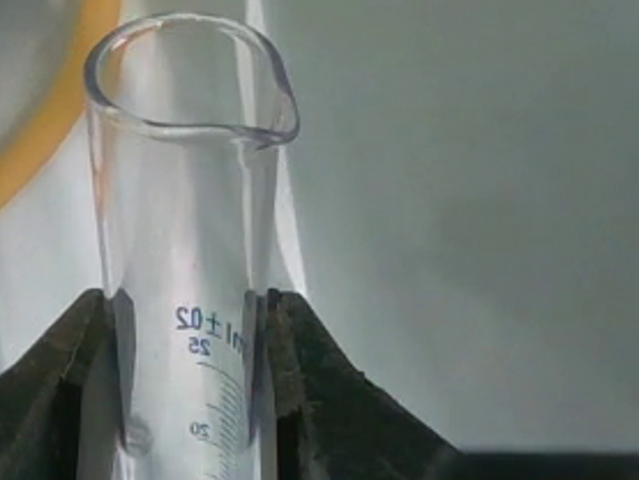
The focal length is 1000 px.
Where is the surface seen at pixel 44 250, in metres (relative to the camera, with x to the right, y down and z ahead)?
(-0.055, 0.002, 0.197)

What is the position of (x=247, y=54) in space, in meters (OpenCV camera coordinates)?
(-0.011, -0.028, 0.149)

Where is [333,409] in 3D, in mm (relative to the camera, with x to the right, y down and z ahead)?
(1, 16, 96)

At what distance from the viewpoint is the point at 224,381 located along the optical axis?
5.26 inches

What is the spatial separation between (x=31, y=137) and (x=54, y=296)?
3.8 cm

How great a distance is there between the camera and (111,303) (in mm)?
133

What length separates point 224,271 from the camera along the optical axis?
0.129m

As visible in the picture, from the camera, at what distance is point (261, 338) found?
12.7 centimetres

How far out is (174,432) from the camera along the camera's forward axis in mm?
135

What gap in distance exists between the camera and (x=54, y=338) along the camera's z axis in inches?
4.64

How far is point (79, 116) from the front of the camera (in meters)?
0.183

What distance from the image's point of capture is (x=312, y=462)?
0.266ft

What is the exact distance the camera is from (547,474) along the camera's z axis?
0.035 m
